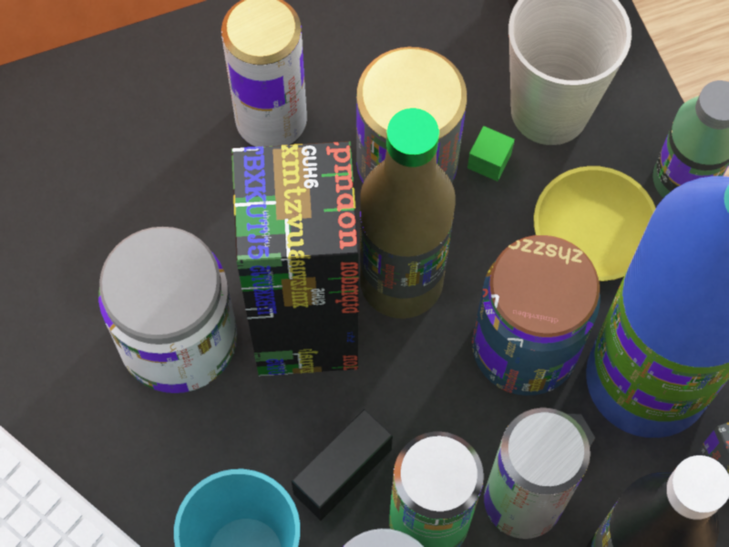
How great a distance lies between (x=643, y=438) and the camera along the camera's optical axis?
1.031m

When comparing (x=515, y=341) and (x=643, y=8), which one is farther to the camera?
(x=643, y=8)

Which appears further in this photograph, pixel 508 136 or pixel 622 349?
pixel 508 136

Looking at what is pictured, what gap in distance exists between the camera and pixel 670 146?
41.21 inches

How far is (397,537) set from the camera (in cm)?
88.0

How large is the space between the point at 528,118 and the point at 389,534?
34.8 cm

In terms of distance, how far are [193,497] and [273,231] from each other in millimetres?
190

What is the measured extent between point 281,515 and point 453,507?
0.138 metres

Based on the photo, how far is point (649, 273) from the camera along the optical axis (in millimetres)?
833

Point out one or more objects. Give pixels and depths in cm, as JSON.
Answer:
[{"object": "cup", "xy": [563, 55], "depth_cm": 110.5}]

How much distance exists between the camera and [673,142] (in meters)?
1.037

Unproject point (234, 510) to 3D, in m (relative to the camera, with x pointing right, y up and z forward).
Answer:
(-0.086, -0.157, 0.991)

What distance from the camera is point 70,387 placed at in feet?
3.421

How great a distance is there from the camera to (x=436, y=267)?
995 mm

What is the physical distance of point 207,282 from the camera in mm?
953

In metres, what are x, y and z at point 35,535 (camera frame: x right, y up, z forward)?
(-0.217, -0.172, 0.987)

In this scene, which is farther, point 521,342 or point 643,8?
point 643,8

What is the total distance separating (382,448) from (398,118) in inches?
9.58
